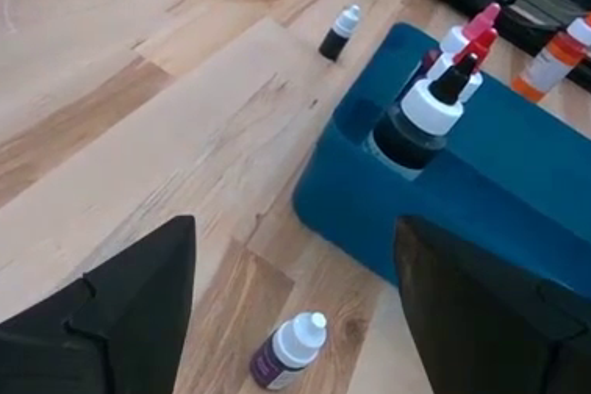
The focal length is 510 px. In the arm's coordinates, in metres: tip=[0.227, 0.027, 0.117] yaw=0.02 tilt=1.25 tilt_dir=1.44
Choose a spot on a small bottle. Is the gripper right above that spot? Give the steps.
Small bottle: pixel (293, 346)
Going straight down, the gripper lands: below the picture
Offset right in the picture ≈ 0.047 m
Offset up in the picture ≈ 0.031 m
Picture right, in the arm's axes = (cos(yaw), sin(yaw)) = (cos(0.02), sin(0.02)) = (1.000, 0.020)
Picture up, in the arm's axes = (-sin(yaw), cos(yaw)) = (-0.020, 1.000)
Move = offset right × picture right + offset up × picture up = 0.047 × (1.000, 0.020) + 0.031 × (-0.020, 1.000) = (0.046, 0.032) m
New position = tip + move = (0.227, 0.027) + (0.046, 0.032) = (0.273, 0.059) m
Length of the move = √(0.046² + 0.032²) = 0.056 m
Lined up (within 0.02 m)? 0.056 ≥ 0.02, so no
